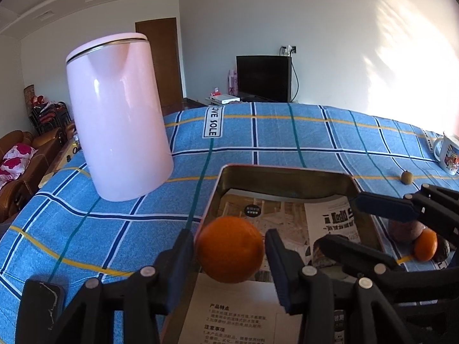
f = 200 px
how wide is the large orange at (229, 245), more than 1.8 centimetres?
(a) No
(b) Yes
(b)
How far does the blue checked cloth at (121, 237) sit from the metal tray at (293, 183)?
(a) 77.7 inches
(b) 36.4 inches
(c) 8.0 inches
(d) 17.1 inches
(c)
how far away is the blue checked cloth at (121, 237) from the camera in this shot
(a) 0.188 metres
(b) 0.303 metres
(a)
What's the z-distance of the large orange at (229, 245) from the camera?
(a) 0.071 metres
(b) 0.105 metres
(b)
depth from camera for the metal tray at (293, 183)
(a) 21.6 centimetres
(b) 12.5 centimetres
(a)
